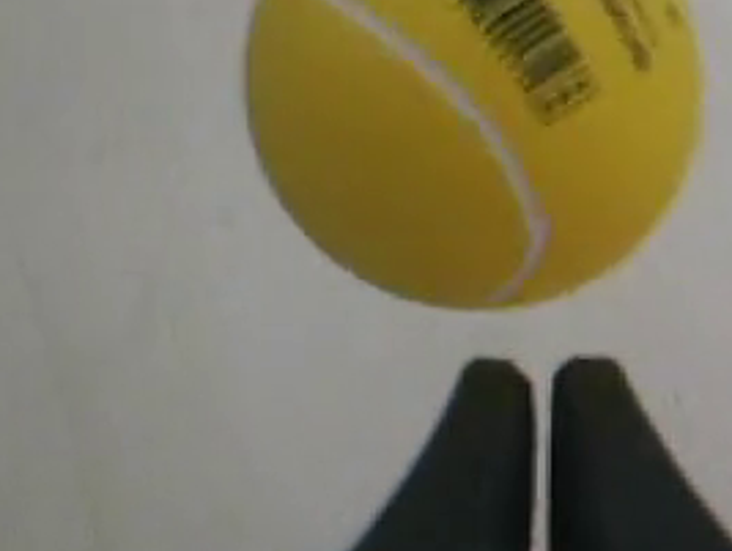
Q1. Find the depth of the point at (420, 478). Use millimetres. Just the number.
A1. 96

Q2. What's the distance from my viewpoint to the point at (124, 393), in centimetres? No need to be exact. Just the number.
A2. 33

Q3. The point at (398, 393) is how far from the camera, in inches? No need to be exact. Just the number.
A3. 13

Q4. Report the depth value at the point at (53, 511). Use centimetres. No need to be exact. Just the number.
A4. 31

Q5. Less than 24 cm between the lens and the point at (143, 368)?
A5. No

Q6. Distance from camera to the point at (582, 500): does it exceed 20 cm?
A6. No

